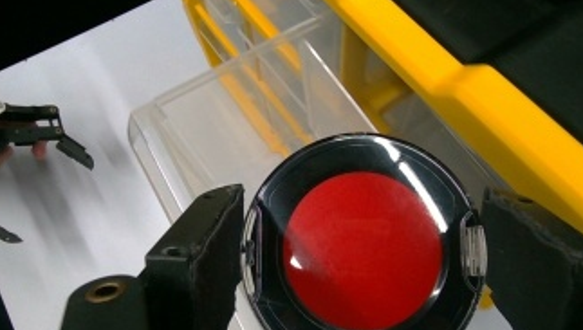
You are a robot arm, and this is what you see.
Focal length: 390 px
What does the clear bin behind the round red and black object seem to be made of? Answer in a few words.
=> Clear, hard plastic
Does the round red-faced compact seen at (x=365, y=253) fall at a range of less than 0.044 m from the camera? Return a boolean.
=> false
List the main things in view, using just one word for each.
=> Gripper, compact, bin, frame
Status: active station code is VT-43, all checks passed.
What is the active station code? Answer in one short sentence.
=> The active station code is VT-43.
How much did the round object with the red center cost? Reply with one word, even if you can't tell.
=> Unknown
